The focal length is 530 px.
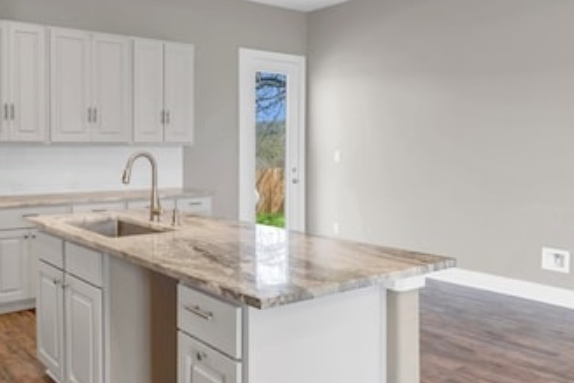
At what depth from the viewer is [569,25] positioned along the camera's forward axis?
468cm

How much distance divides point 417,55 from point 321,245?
3.92 m

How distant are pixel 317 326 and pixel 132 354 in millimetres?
971

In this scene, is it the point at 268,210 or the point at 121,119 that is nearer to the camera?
the point at 121,119

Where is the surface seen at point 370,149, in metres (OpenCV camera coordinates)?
(0.88, -0.48, 6.17)

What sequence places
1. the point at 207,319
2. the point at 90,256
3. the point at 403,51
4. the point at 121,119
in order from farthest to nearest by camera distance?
the point at 403,51 → the point at 121,119 → the point at 90,256 → the point at 207,319

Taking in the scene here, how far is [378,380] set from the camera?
1.96m

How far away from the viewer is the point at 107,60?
4533 mm

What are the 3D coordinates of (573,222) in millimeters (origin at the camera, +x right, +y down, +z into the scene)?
(2225, 228, 4784)

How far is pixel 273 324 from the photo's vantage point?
1653mm

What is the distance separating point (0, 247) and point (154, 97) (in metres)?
2.00

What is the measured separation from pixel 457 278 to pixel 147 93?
3421 mm

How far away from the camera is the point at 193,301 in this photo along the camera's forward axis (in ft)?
5.78

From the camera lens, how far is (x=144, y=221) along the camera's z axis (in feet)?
9.20

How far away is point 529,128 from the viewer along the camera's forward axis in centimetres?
497

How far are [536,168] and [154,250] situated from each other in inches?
154

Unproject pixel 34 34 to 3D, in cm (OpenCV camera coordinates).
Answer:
(-208, -130, 403)

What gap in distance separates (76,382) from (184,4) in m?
4.21

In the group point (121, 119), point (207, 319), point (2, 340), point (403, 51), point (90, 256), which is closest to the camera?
point (207, 319)

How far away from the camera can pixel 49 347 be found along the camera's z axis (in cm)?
272

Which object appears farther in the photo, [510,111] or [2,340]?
[510,111]

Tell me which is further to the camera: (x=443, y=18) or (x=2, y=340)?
(x=443, y=18)

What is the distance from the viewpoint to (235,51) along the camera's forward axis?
19.8 feet
